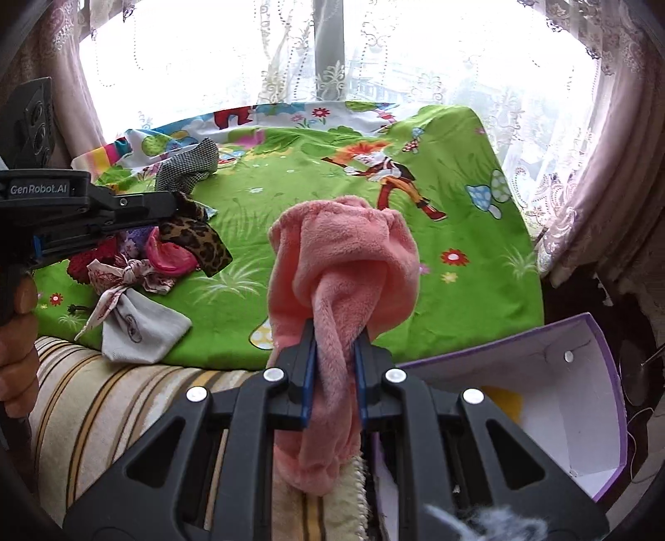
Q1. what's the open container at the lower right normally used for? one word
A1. Storage

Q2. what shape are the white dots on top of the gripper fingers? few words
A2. round, like small discs

Q3. Depth of point (243,221) from the viewer? Report lengths in millimeters.
A3. 327 millimetres

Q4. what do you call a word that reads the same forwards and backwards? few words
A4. a palindrome

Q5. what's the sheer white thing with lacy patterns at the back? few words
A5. a lace curtain

Q6. Tell me how much more distant the open purple-edged white box at (539,374) is than the fluffy pink cloth at (344,265). Report lengths in millimeters.
A6. 145 millimetres

